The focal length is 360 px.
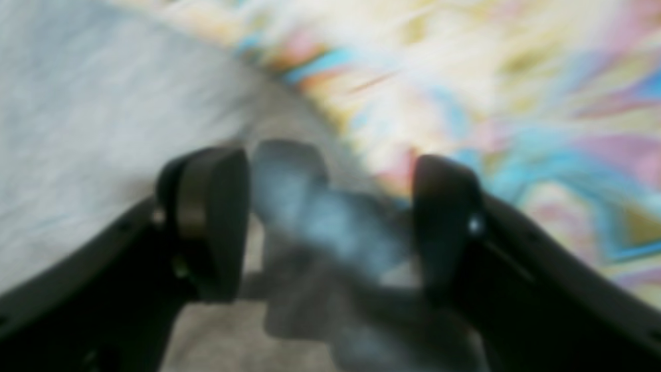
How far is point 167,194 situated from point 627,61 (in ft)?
0.449

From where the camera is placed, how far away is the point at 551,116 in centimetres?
11.8

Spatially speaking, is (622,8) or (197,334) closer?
(622,8)

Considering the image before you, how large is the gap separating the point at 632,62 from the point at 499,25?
41 millimetres

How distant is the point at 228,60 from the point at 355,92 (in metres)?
0.048

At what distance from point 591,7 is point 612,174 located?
5.2 cm

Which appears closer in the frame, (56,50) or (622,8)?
(622,8)

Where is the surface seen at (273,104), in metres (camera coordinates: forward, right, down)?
(0.133, -0.021, -0.030)

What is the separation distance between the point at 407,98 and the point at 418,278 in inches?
2.51

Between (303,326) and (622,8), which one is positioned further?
(303,326)

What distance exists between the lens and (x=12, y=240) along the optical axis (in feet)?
0.533

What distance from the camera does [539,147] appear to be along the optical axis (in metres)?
0.119

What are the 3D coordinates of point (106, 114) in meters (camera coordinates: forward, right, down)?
(0.146, -0.090, -0.029)

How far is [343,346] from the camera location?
5.52 inches

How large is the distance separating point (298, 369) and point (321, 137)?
0.306 ft

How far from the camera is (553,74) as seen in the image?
116mm

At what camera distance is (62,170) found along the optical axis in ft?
0.501

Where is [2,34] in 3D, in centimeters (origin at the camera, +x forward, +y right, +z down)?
(15.1, -13.8, -6.3)

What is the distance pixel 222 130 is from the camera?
0.137 metres

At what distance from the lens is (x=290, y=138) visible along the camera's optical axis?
133mm

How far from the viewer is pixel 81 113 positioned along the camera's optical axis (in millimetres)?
148
